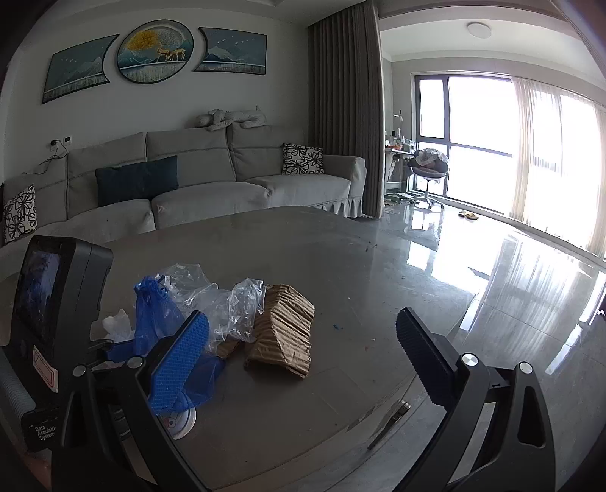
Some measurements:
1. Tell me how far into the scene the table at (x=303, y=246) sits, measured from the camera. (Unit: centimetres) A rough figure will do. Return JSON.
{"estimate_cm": 49}
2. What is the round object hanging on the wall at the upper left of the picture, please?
A round framed picture
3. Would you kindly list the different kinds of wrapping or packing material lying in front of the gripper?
Blue plastic, clear plastic, corrugated brown cardboard
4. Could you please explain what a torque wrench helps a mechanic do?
It helps a mechanic tighten a bolt or nut to a specific torque.
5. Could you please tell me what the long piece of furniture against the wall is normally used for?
It is normally used for sitting or lounging on.
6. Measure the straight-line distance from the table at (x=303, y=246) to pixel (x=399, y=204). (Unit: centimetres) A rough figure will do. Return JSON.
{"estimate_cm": 275}
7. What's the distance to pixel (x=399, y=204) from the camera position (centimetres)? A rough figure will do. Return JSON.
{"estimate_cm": 285}
